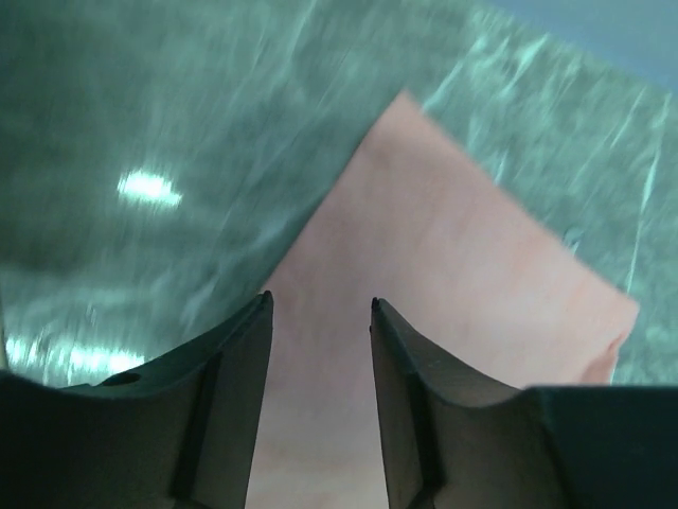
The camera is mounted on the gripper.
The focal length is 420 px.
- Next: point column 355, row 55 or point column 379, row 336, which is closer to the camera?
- point column 379, row 336
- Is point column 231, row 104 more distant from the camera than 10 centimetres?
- yes
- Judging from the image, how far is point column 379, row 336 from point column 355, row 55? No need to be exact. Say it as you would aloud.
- eleven centimetres
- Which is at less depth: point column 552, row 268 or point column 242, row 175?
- point column 242, row 175
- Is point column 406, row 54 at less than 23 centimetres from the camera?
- yes
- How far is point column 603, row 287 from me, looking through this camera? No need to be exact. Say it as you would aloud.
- twenty-three centimetres
